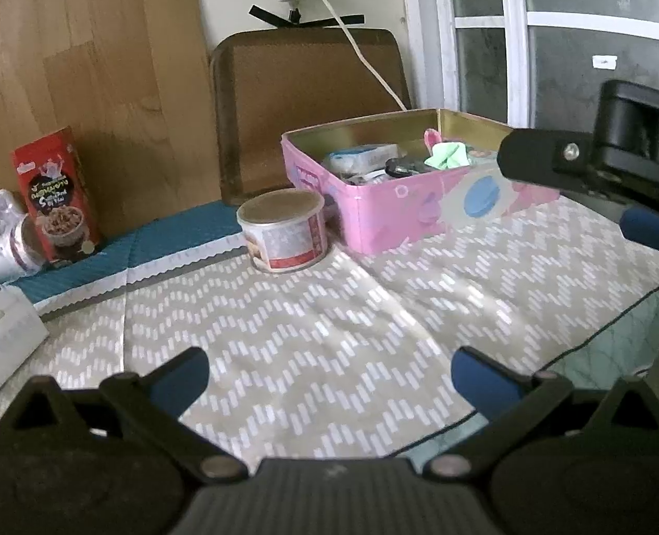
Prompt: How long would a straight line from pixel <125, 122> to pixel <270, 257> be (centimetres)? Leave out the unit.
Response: 38.6

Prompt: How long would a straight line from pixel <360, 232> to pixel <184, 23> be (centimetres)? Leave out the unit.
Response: 45.5

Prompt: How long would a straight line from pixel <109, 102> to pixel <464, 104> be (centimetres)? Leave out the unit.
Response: 65.6

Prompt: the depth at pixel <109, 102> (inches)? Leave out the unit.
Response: 19.7

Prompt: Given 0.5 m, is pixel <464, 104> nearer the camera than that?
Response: no

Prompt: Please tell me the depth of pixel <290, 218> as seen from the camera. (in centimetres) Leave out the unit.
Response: 34.8

